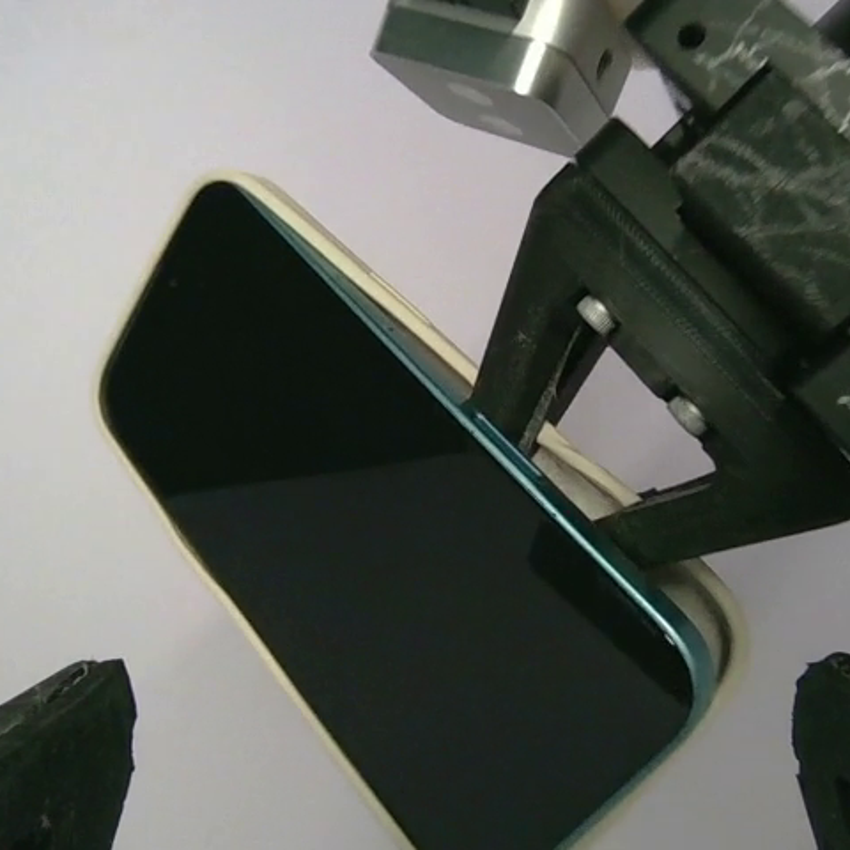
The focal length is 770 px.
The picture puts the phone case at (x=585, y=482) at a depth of 0.142m.
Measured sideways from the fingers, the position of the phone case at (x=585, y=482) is 0.023m to the right.
